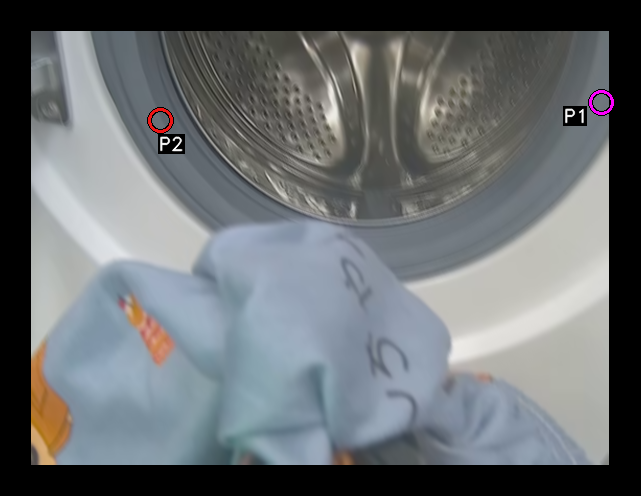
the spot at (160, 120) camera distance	336mm
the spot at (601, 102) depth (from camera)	302mm
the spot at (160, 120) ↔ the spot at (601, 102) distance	271mm
